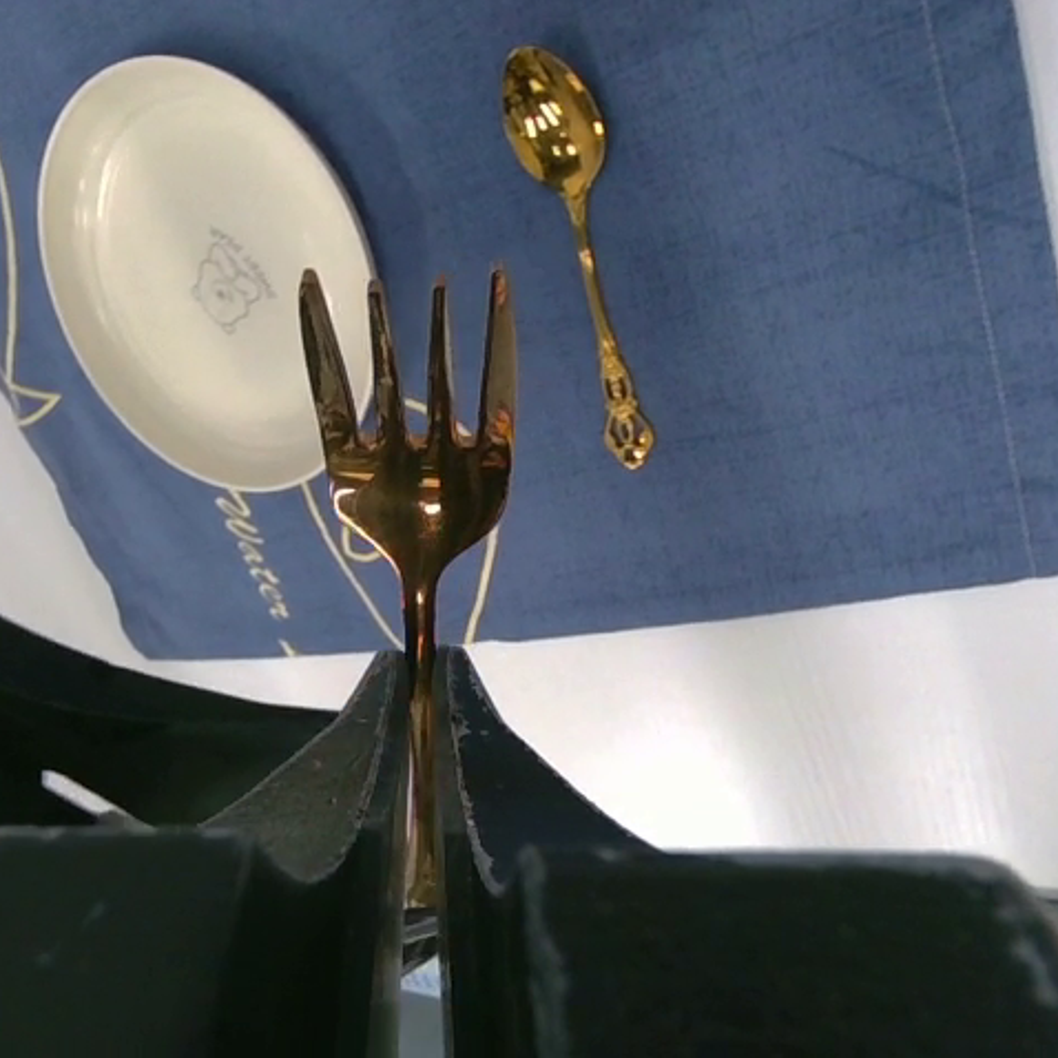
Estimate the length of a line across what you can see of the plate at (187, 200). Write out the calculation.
Actual span ≈ 19.5 cm
Edges: (108, 70), (311, 476)
Span in the image = √((311 - 108)² + (476 - 70)²) = 454 px
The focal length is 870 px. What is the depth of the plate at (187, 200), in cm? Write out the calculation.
Depth = focal length × actual span / span in the image = 870 × 19.5 / 454 = 37.4 cm
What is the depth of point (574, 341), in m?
0.351
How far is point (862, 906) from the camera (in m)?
0.032
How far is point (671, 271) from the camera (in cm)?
32.0
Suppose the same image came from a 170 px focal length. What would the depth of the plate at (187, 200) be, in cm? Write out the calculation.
Depth = focal length × actual span / span in the image = 170 × 19.5 / 454 = 7.3 cm
